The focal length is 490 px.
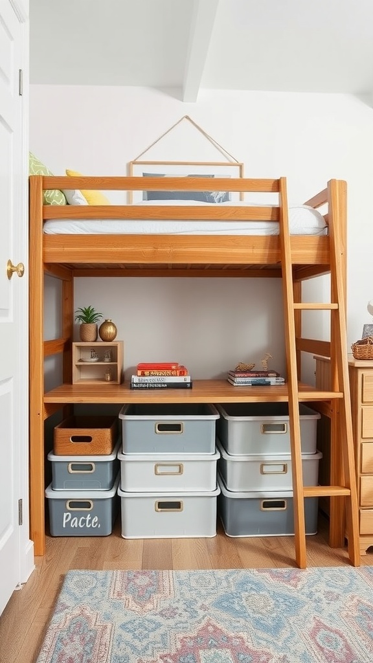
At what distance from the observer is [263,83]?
283 cm

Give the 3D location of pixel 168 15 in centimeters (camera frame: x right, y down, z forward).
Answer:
(-8, -144, 225)

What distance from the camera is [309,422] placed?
2.29 meters

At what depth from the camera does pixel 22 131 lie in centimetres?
187

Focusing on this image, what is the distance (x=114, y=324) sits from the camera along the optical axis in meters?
2.77

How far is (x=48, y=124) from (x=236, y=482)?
220 cm

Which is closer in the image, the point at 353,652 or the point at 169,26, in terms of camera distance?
the point at 353,652

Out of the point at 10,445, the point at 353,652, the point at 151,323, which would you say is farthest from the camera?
the point at 151,323

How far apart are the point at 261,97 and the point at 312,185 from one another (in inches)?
23.6

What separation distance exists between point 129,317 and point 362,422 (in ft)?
4.62

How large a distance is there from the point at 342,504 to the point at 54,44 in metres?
2.59

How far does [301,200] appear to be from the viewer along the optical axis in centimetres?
289

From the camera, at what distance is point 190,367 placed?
9.44 feet

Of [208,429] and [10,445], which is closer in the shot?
[10,445]

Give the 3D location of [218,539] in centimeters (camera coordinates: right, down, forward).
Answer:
(14, 93, 220)

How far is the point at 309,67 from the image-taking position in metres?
2.65

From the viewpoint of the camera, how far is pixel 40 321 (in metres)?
2.07

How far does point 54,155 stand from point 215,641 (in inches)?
99.0

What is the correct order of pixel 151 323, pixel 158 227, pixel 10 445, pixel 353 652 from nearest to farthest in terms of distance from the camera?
pixel 353 652
pixel 10 445
pixel 158 227
pixel 151 323

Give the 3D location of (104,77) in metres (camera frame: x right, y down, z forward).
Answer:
(-0.46, -1.42, 2.76)

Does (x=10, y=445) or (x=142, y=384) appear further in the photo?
(x=142, y=384)

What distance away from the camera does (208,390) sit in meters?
2.36

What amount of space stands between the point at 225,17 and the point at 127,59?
1.96 ft
